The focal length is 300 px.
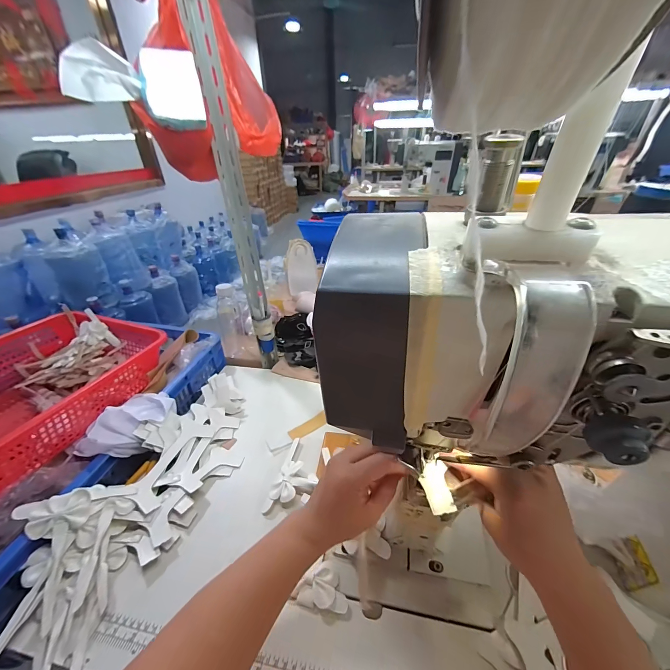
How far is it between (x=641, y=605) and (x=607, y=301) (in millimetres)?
464

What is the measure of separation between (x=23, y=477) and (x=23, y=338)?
1.129 ft

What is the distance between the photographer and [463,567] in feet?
1.250

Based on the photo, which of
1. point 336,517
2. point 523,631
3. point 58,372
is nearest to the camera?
point 336,517

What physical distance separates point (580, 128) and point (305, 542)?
1.164 ft

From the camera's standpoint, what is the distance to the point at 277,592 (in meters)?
0.283

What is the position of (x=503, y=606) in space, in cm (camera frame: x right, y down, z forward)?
(20.0, 32.1, 35.2)

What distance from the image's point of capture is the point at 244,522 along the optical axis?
44.7 cm

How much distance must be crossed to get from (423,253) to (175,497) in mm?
516

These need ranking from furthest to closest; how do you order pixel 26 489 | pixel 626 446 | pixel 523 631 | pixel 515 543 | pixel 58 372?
pixel 58 372 > pixel 26 489 > pixel 523 631 > pixel 515 543 > pixel 626 446

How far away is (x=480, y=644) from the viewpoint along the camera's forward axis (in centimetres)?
32.7

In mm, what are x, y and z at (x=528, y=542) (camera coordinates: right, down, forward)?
(158, 170, 243)

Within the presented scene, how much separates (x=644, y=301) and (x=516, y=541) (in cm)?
22.4

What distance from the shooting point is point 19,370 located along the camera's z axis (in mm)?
645

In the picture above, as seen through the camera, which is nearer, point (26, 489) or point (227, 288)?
point (26, 489)

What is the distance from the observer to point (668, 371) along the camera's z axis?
0.130 metres

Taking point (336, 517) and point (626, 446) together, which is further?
point (336, 517)

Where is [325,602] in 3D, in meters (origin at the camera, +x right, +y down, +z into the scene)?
(-0.011, 0.322, 0.357)

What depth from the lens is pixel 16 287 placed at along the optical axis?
5.131 ft

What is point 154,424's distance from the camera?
532 millimetres

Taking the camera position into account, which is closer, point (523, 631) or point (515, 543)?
point (515, 543)

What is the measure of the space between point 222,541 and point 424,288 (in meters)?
0.476

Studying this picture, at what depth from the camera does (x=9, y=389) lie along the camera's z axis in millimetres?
645
